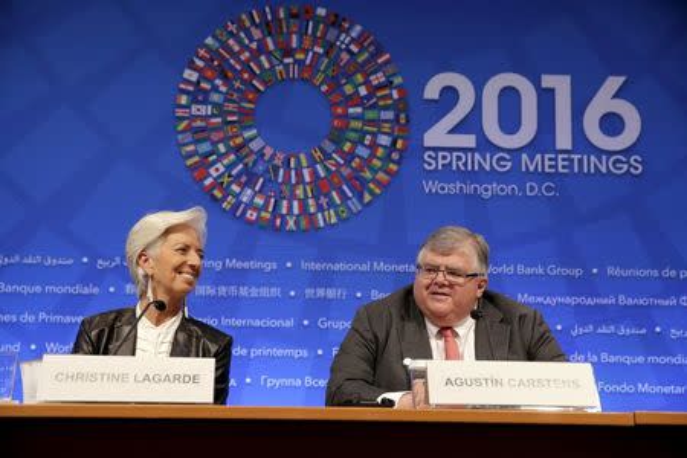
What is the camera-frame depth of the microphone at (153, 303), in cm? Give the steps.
Edge pixels: (110, 353), (164, 301)
Physical size across the view ≈ 19.5 cm
Size in the image = √((164 - 110)² + (353 - 301)²) = 75 px
Focal length ≈ 2540 px
Distance from the camera = focal length × physical size / size in the image = 2540 × 19.5 / 75 = 660.4 cm
